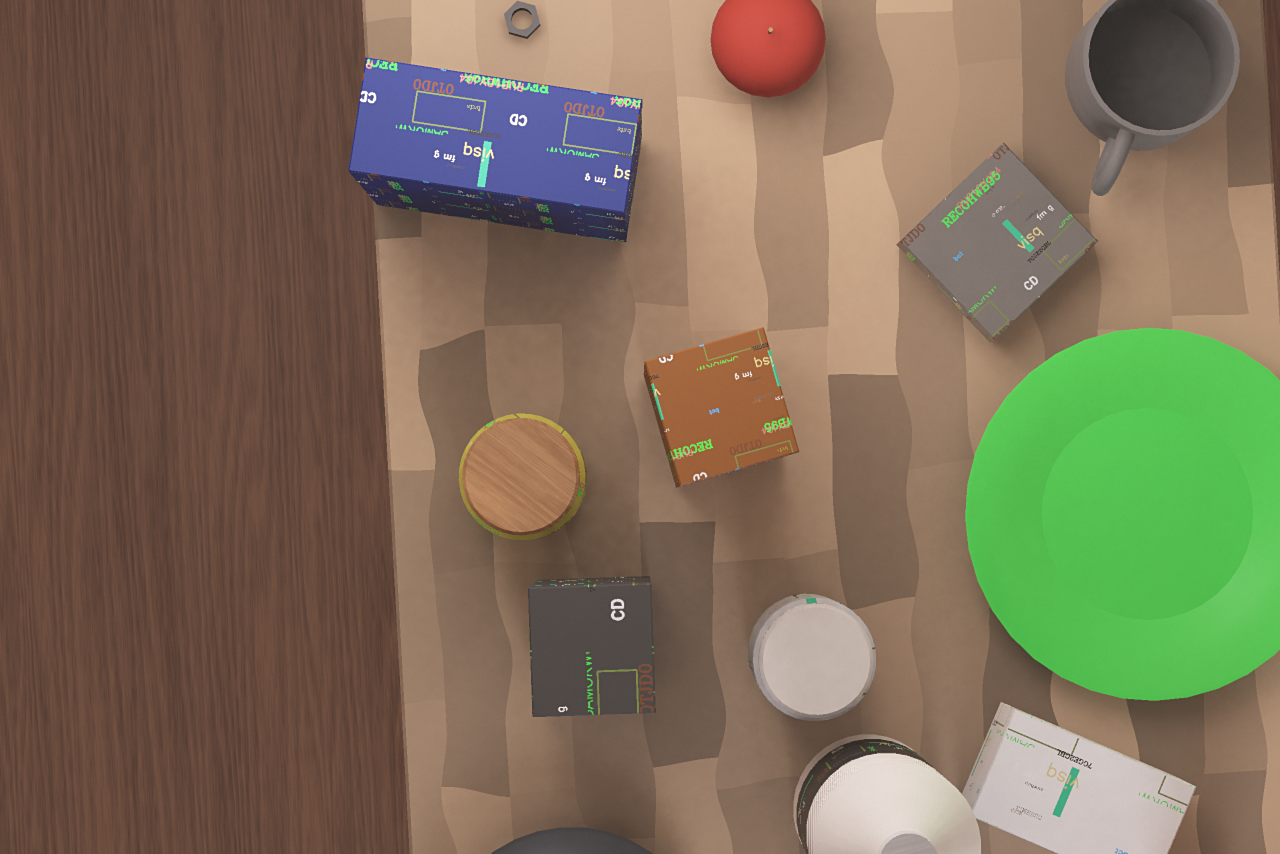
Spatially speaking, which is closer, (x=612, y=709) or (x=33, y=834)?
(x=612, y=709)

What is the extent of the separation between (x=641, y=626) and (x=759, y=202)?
1.041 ft

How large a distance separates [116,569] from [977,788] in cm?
92.4

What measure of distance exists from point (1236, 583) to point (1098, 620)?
0.277 feet

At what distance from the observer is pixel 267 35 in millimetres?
2701

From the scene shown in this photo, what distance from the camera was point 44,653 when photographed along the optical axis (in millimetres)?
2690

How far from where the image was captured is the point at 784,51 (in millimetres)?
2002

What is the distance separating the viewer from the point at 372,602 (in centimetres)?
269.1

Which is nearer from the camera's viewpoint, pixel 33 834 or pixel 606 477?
pixel 606 477

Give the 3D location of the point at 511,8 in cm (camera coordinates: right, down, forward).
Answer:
(-7.6, -24.7, 205.3)

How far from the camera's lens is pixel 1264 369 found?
2.038 m

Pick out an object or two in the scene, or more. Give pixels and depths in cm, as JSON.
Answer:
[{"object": "mug", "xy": [1149, 75], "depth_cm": 205.9}]

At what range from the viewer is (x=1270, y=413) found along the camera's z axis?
6.703 feet

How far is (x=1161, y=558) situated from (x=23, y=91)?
1.073 metres

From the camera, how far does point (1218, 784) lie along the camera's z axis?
2053 mm

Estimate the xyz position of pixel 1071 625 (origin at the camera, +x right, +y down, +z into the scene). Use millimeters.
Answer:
(254, 117, 2045)

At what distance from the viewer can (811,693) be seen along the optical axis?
193.6 centimetres

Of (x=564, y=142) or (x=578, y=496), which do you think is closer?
(x=564, y=142)
